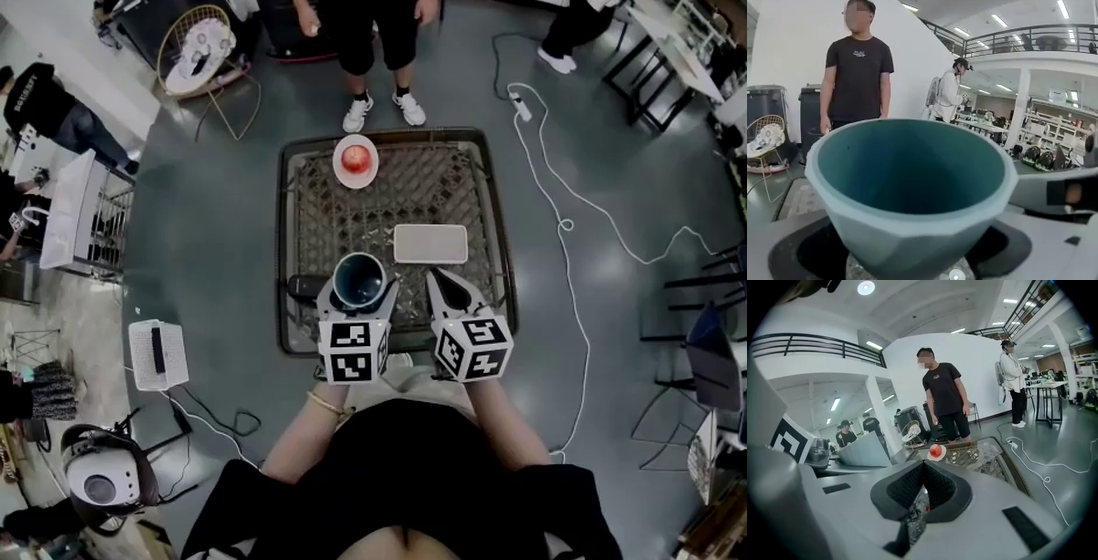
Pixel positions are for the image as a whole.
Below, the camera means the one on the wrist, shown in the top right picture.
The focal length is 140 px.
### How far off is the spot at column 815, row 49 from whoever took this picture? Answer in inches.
Close to 56.7 inches.

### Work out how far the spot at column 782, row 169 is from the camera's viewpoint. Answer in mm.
It's about 1098 millimeters away.

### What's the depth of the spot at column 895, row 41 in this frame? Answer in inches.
Approximately 82.6 inches.

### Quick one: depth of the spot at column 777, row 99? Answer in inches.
40.8 inches or so.

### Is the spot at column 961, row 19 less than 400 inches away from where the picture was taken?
Yep.

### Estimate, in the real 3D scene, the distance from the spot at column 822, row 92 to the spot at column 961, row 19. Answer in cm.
Just about 672.4 centimeters.

